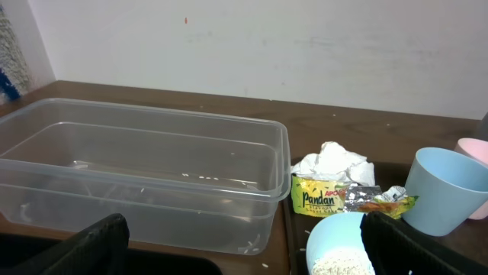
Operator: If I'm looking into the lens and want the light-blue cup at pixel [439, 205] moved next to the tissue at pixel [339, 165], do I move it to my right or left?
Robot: Right.
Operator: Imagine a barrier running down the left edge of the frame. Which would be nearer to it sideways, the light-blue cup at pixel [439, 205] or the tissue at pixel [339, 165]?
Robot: The tissue.
